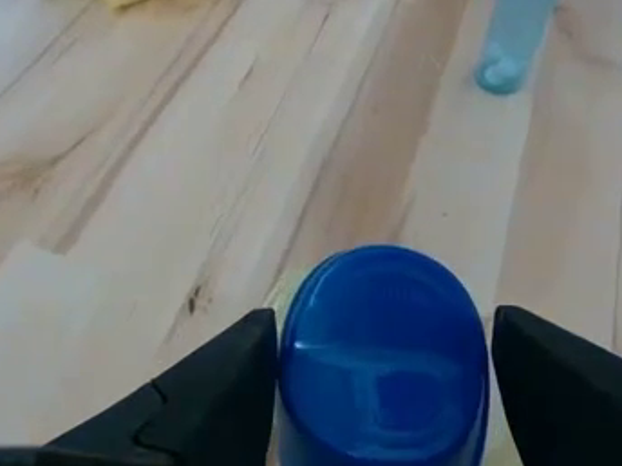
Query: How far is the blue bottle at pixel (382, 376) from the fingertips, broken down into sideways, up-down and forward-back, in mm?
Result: 1 to the left, then 1 down, then 11 back
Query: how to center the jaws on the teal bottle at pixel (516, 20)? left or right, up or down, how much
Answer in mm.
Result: 67 to the right, then 56 up
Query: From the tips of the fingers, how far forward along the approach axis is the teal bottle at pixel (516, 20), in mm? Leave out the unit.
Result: 165
